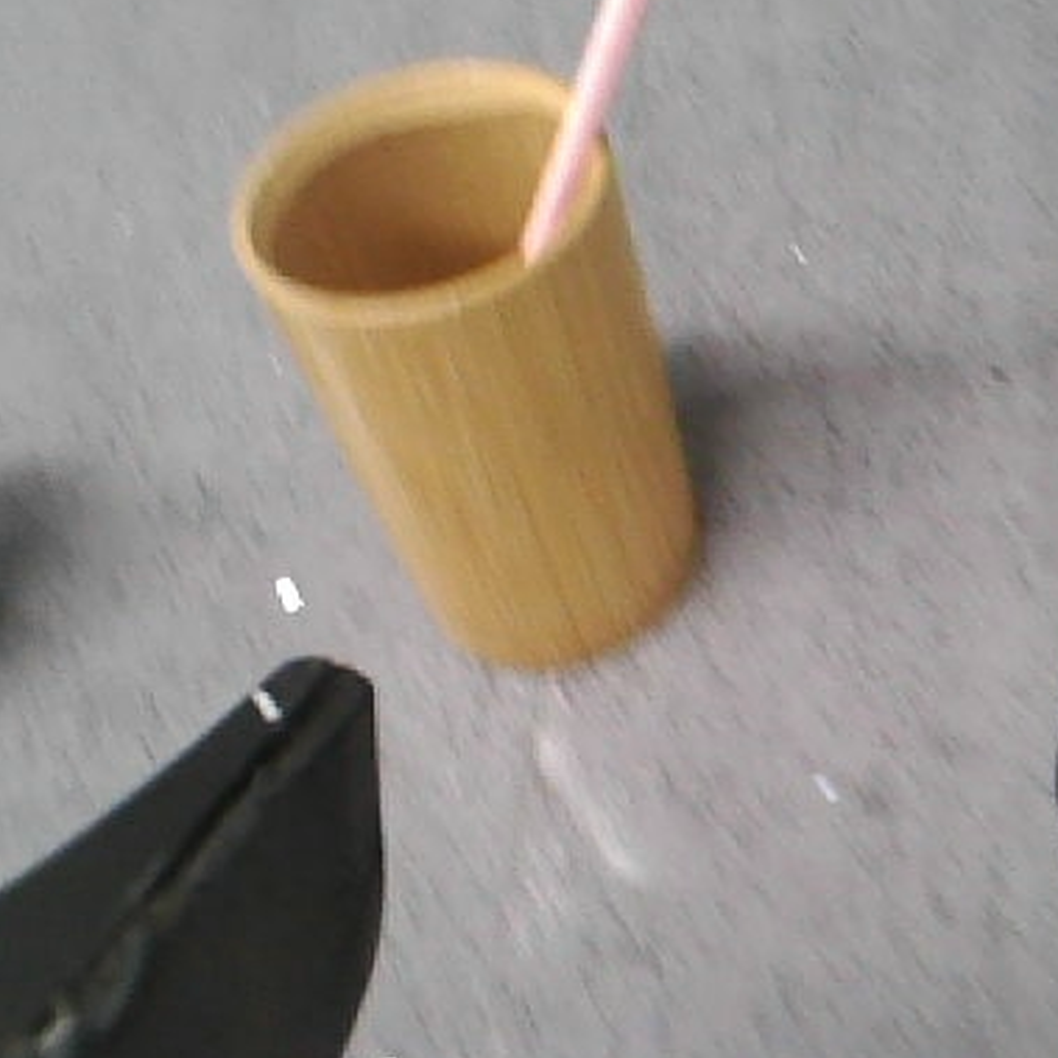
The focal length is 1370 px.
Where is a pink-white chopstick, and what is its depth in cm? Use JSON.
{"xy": [584, 110], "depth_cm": 28.0}
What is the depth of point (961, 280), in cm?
42.7
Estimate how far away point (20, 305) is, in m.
0.500
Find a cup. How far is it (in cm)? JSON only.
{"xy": [489, 386], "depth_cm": 27.7}
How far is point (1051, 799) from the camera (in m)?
0.312
